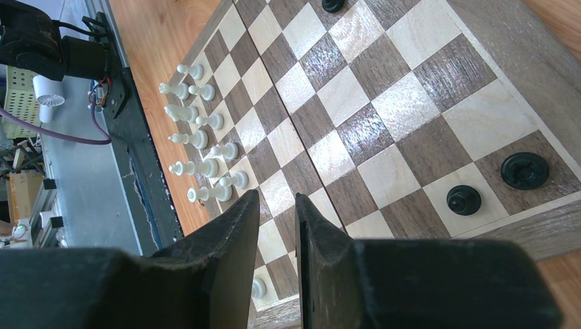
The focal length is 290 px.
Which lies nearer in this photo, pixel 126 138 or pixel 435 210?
pixel 435 210

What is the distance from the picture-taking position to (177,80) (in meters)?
0.334

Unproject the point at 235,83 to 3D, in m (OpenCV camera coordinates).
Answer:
(-0.048, -0.072, 0.268)

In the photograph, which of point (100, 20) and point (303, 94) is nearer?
point (303, 94)

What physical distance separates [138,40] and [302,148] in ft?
1.234

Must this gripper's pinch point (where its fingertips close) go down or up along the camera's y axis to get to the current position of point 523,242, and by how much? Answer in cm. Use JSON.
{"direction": "down", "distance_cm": 2.0}

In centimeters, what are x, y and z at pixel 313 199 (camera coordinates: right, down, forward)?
(1.9, 2.7, 21.7)

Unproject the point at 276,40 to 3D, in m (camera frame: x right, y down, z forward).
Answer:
(-0.009, -0.098, 0.235)

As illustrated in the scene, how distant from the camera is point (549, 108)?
0.132 metres

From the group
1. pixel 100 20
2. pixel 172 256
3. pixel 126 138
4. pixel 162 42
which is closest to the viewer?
pixel 172 256

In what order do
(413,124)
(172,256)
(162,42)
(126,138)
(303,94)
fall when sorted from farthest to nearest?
(126,138)
(162,42)
(303,94)
(413,124)
(172,256)

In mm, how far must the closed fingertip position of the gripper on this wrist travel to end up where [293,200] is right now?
82

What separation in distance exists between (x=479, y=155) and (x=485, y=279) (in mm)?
142

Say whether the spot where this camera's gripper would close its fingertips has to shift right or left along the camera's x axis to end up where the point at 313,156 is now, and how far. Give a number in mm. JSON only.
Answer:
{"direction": "right", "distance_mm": 25}

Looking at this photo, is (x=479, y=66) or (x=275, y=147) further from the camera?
(x=275, y=147)

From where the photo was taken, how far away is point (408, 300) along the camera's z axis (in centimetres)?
3.0

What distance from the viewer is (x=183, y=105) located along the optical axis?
12.88 inches

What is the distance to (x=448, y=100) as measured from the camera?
15.9 cm

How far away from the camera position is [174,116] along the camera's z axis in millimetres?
294

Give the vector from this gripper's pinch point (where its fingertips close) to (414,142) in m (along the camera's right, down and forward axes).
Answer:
(0.080, -0.030, 0.021)

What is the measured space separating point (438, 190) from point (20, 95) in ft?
3.108

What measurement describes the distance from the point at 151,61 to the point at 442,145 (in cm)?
41.2

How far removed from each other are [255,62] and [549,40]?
7.51 inches

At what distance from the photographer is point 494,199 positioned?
0.480 ft

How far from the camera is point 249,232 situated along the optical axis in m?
0.122

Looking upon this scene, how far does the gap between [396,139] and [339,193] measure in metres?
0.053

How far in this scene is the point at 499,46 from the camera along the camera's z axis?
143 millimetres
